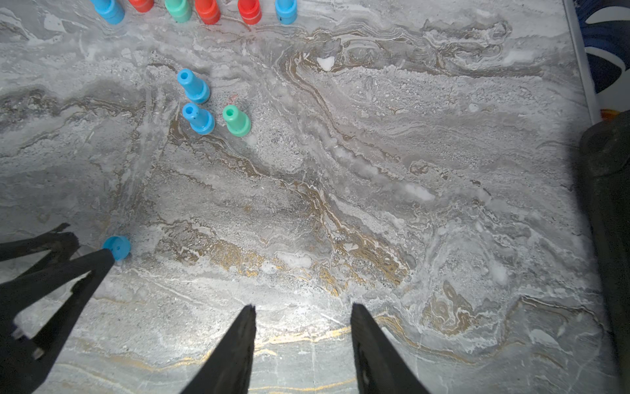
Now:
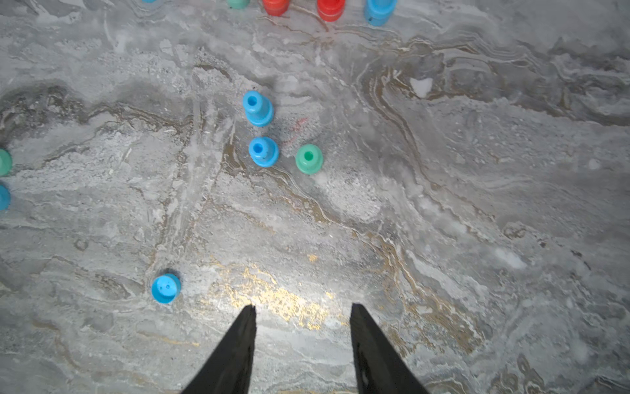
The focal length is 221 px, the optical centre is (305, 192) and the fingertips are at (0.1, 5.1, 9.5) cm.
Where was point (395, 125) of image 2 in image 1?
[309, 93]
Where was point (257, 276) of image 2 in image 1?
[198, 230]
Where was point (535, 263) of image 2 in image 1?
[442, 194]
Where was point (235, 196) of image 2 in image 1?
[179, 162]
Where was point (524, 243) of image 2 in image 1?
[429, 177]
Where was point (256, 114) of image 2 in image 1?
[189, 87]
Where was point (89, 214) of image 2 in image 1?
[53, 189]
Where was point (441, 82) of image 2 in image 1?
[341, 58]
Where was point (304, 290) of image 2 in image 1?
[241, 239]
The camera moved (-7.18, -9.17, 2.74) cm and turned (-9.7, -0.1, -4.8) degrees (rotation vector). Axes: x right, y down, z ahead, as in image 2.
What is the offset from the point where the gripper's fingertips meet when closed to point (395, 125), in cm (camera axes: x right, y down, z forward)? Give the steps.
Same point in image 1: (309, 93)
Lens distortion: small
Corrected for the turn = (309, 93) rotated by (9.7, 0.1, 4.8) degrees = (321, 45)
Shift in y = 45 - 125 = -80 px
Pixels from centre = 45 - 192 = -147 px
Depth = (focal length · move down - pixels from centre · move ahead) / shift = (221 · (-9.17) - (-147) · 2.74) / (-80) = (-2026.57 - (-402.78)) / (-80) = -1623.79 / (-80) = 20.3 cm
Right of the camera ≈ 8.3 cm
Down from the camera ≈ -5.8 cm
From the fingertips = (right, down, depth) - fingertips = (8.3, -5.8, 20.3) - (0.1, 5.1, 9.5) = (8.2, -10.9, 10.8) cm
Between the fingers? no
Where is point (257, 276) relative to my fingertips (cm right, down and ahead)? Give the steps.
Same point in image 1: (198, 230)
Lens distortion: small
Corrected for the turn = (198, 230) rotated by (9.7, 0.1, 4.8) degrees = (198, 183)
Shift in y = 183 - 276 = -93 px
Pixels from centre = 183 - 192 = -9 px
Depth = (focal length · move down - pixels from centre · move ahead) / shift = (221 · (-9.17) - (-9) · 2.74) / (-93) = (-2026.57 - (-24.66)) / (-93) = -2001.91 / (-93) = 21.5 cm
Right of the camera ≈ -4.7 cm
Down from the camera ≈ 7.6 cm
From the fingertips = (right, down, depth) - fingertips = (-4.7, 7.6, 21.5) - (0.1, 5.1, 9.5) = (-4.8, 2.5, 12.0) cm
Between the fingers? no
